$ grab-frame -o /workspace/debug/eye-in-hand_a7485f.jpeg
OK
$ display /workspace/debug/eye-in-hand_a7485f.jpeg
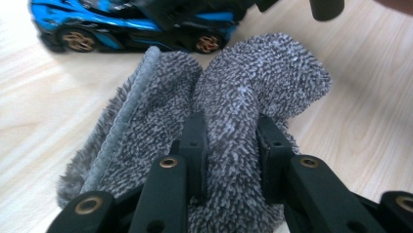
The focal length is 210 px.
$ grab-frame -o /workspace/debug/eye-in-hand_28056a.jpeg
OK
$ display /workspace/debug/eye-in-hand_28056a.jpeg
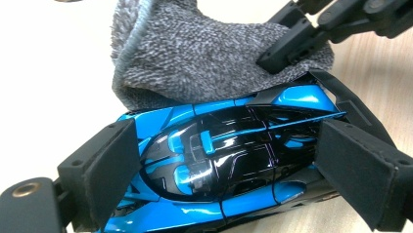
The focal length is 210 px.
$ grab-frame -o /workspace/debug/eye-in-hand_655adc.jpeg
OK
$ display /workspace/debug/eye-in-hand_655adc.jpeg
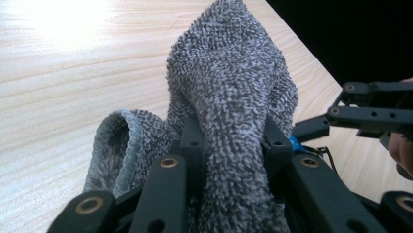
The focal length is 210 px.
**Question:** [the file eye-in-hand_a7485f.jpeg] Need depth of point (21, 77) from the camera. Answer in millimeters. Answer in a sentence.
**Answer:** Seen from the camera, point (21, 77) lies at a depth of 135 mm.

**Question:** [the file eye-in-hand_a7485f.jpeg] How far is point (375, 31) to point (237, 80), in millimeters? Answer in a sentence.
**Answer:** Going straight from point (375, 31) to point (237, 80) covers 258 mm.

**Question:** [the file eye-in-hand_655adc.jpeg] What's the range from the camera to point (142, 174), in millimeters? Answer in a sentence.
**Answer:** Point (142, 174) has a depth from the camera of 93 mm.

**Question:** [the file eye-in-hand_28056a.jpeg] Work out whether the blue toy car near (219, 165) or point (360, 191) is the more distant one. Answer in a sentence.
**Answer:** Comparing the blue toy car near (219, 165) with point (360, 191), the object at greater depth is the blue toy car near (219, 165).

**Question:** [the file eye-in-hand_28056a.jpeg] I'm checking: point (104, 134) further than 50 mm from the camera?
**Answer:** yep

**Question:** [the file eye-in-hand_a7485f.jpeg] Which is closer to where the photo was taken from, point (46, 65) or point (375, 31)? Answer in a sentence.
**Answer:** In the depth comparison of point (46, 65) and point (375, 31), the closer one is point (46, 65).

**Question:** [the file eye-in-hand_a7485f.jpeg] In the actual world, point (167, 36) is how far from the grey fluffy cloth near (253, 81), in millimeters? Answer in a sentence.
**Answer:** Between point (167, 36) and the grey fluffy cloth near (253, 81), the distance is 93 mm.

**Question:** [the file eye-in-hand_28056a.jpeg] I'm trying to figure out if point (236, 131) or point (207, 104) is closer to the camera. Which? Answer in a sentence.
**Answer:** Of point (236, 131) and point (207, 104), nearest the camera position is point (236, 131).

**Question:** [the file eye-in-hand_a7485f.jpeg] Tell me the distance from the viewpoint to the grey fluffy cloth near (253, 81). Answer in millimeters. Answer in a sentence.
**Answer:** The grey fluffy cloth near (253, 81) appears at a camera distance of 83 mm.

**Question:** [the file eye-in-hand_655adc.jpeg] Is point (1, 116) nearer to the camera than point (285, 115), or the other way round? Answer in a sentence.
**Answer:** Depth-wise, of point (285, 115) and point (1, 116), the nearer is point (285, 115).

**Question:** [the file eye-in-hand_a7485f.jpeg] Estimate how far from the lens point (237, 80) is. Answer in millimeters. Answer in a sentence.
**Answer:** Point (237, 80) is at a depth of 81 mm.

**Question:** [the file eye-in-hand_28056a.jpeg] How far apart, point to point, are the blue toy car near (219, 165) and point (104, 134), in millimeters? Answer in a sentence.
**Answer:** The 3D distance between the blue toy car near (219, 165) and point (104, 134) comes to 48 mm.

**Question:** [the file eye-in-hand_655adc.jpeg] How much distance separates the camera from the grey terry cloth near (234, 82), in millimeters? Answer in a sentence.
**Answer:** The picture puts the grey terry cloth near (234, 82) at a depth of 84 mm.

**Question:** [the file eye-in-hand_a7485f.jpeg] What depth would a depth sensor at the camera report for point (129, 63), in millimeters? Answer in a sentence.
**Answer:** In camera coordinates, point (129, 63) has a depth of 156 mm.

